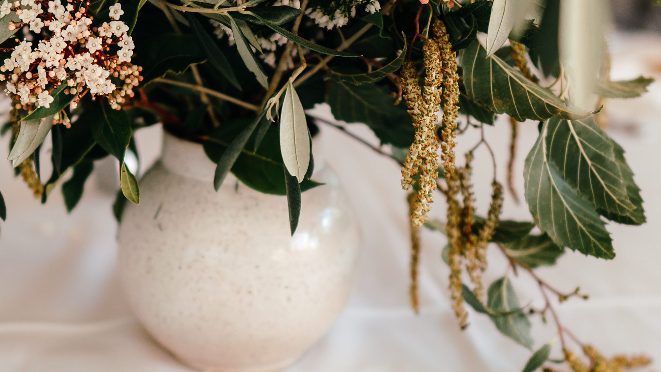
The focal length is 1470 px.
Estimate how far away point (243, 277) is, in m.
0.78
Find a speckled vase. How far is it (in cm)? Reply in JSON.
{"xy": [234, 264], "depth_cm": 77.8}
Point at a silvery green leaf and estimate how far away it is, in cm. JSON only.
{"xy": [582, 20], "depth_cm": 51.9}
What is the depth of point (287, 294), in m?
0.79
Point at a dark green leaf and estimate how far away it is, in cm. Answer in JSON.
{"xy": [563, 206], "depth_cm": 71.6}
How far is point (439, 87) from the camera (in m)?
0.69
